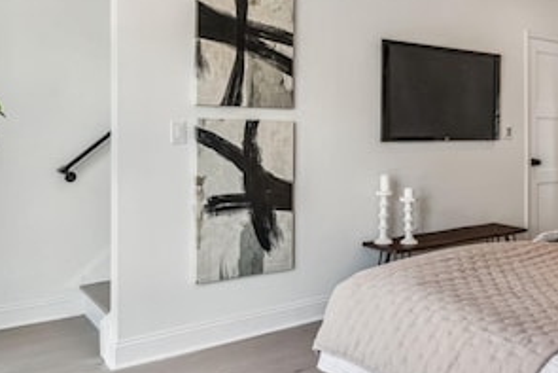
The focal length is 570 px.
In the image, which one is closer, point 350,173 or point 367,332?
point 367,332

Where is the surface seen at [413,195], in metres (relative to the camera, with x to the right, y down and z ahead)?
(0.94, 0.07, 3.87)

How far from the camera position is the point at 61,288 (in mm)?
4060

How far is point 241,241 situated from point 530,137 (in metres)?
2.76

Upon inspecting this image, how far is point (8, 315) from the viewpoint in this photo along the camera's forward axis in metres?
3.90

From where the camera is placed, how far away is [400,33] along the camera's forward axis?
12.7 ft

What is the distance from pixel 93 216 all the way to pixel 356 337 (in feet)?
8.26

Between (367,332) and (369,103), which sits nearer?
(367,332)

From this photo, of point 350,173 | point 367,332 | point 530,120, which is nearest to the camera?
point 367,332

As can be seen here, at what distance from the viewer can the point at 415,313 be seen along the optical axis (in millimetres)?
1908

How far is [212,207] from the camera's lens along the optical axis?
3289 mm

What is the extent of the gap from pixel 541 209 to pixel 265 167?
276 cm

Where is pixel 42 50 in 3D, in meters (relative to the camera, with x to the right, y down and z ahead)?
(-1.46, -0.87, 3.88)

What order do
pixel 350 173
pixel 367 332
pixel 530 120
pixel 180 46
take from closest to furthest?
pixel 367 332
pixel 180 46
pixel 350 173
pixel 530 120

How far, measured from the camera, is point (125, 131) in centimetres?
309

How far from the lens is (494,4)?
170 inches

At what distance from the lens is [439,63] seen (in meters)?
4.02

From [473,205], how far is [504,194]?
357 mm

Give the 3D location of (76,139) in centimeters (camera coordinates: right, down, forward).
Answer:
(-129, -32, 404)

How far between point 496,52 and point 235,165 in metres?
2.44

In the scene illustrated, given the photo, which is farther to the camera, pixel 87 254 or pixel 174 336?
pixel 87 254

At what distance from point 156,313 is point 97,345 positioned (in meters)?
0.47

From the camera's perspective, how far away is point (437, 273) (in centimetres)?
221
